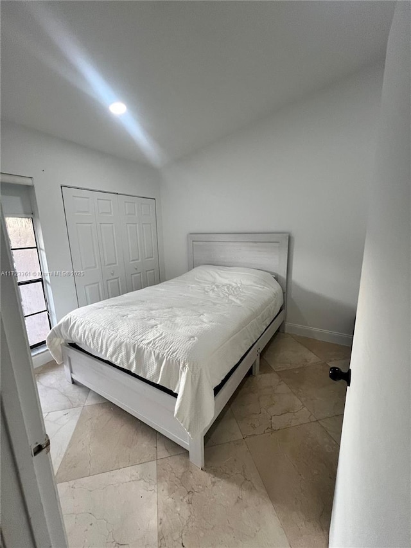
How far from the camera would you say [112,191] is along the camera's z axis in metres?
2.89

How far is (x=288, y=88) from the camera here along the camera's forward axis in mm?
2158

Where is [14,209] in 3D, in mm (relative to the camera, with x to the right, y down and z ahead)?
(-1839, -624, 2133)

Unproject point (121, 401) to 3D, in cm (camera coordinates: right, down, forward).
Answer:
(-60, 91, 159)

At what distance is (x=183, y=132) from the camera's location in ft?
8.57

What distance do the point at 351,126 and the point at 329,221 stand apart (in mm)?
924

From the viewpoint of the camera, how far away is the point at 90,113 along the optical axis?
2027mm

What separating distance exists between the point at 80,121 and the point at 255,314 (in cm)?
243

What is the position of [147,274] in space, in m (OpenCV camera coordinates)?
(-0.93, 0.00, 3.55)

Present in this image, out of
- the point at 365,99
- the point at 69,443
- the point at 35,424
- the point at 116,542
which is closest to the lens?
the point at 35,424

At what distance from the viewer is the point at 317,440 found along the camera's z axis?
4.75 feet

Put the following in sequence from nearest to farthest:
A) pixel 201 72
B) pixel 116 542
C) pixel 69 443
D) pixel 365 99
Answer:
pixel 116 542 → pixel 69 443 → pixel 201 72 → pixel 365 99

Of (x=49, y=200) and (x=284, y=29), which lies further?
(x=49, y=200)

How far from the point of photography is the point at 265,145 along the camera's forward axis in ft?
8.73

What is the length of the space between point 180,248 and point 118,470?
280cm

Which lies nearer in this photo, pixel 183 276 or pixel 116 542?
pixel 116 542

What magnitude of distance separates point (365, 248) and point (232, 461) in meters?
1.40

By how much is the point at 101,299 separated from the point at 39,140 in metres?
1.83

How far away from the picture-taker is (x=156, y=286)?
2.62 meters

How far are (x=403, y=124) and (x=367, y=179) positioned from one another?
2266mm

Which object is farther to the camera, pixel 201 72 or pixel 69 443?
pixel 201 72

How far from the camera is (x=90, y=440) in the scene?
58.9 inches

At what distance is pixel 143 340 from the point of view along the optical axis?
139 centimetres
